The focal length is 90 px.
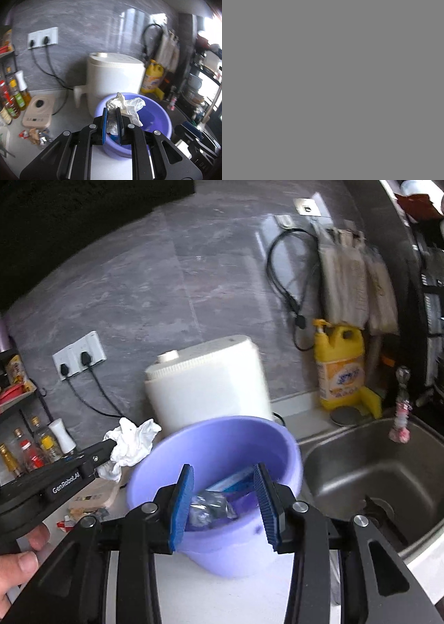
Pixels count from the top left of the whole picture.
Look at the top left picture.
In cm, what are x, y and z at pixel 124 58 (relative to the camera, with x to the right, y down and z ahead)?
(5.3, -11.4, 30.2)

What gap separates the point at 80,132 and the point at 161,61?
58.3 cm

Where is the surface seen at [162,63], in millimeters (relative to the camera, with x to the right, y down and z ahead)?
(346, -171, 474)

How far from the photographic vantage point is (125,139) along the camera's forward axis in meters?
0.065

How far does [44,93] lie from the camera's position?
15.47 inches

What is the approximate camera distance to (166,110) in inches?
18.34

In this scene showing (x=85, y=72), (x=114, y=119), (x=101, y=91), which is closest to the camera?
(x=114, y=119)

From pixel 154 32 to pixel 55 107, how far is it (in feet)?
2.435

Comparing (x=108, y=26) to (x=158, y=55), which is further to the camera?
(x=158, y=55)

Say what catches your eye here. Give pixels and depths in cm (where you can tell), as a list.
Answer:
- beige hotplate (38, 112)
- purple basin (163, 117): 19.5 cm
- crumpled white tissue (125, 105): 12.7 cm
- white cooker (115, 77): 23.8 cm

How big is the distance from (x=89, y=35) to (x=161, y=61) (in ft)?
1.507

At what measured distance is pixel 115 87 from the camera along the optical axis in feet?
0.833

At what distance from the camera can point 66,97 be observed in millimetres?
446

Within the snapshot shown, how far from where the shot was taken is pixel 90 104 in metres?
0.327

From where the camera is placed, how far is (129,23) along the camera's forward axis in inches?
14.00

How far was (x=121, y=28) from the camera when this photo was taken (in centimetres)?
36.2

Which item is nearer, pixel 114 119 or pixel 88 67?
pixel 114 119

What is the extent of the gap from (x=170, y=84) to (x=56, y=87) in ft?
2.654
